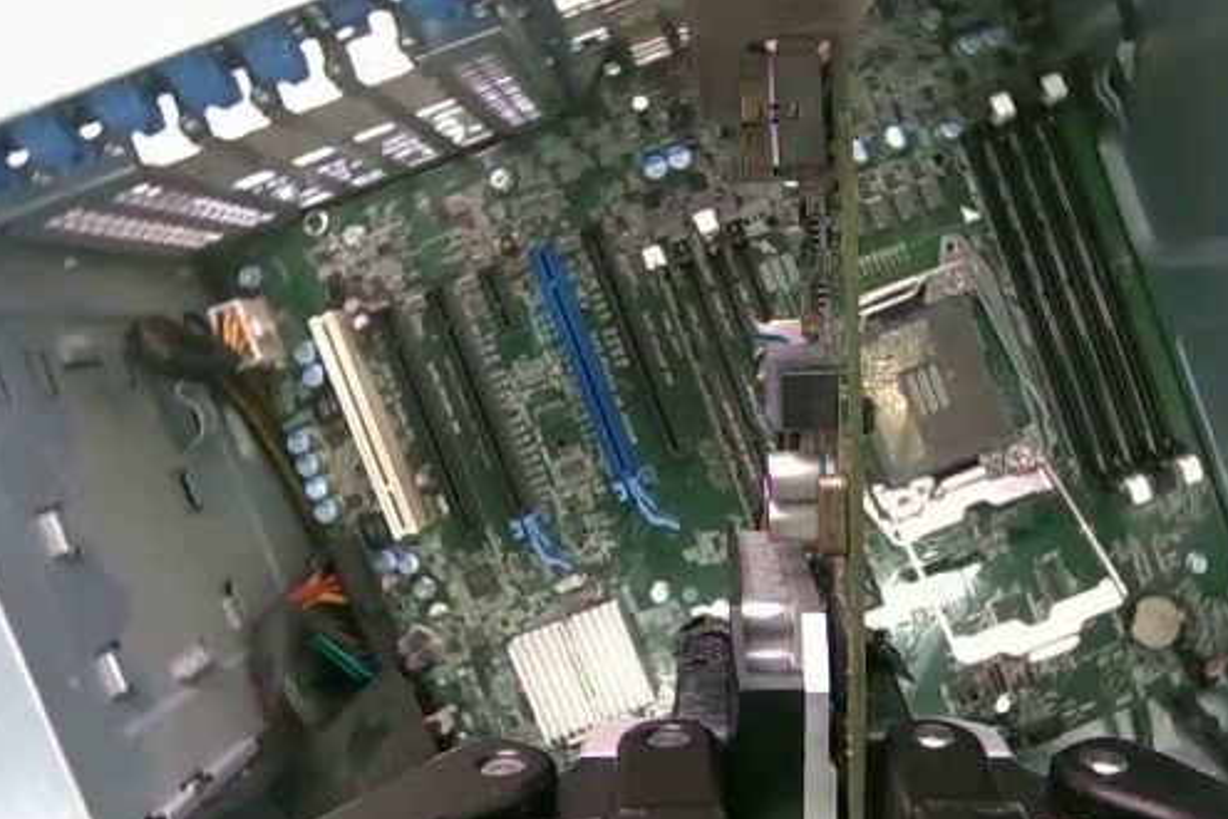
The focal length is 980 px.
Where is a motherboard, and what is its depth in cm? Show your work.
Pixel: (532, 331)
Opposite edges: (369, 547), (1142, 287)
Size in the image = √((1142 - 369)² + (547 - 287)²) = 816 px
Physical size ≈ 30.6 cm
Depth = focal length · physical size / size in the image = 980 · 30.6 / 816 = 36.8 cm
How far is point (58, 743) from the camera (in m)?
0.221
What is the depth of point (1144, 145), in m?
0.333
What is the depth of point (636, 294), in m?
0.362
